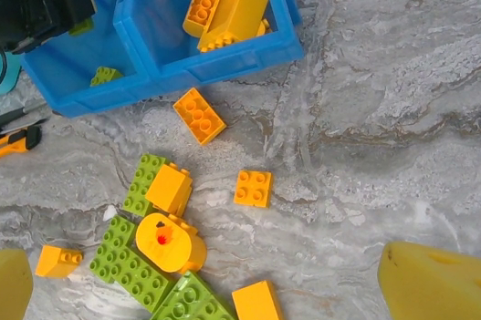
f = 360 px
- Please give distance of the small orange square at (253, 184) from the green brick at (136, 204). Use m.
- ~0.122 m
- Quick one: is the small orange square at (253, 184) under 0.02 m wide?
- No
